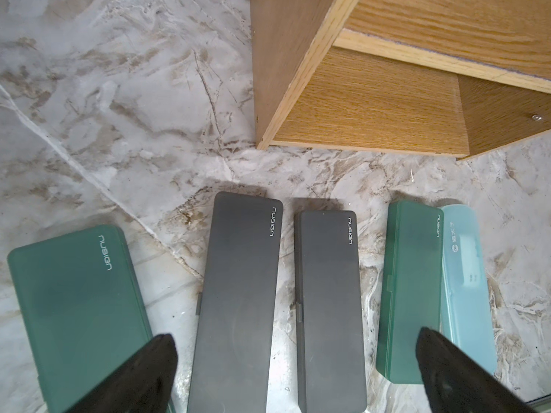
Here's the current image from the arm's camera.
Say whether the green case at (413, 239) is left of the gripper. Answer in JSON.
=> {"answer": false}
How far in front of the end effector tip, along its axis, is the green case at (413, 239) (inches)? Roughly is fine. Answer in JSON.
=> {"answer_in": 8}
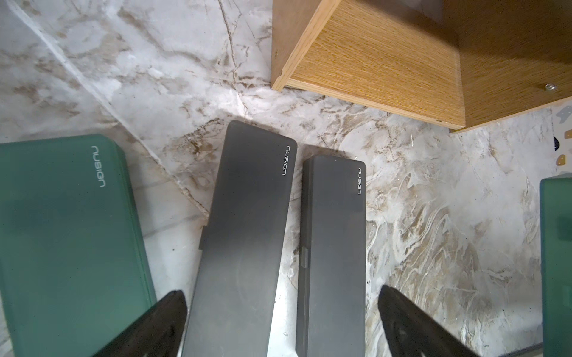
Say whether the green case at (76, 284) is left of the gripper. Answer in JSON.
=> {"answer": true}
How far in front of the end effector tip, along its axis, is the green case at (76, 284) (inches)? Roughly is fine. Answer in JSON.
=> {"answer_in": 1}
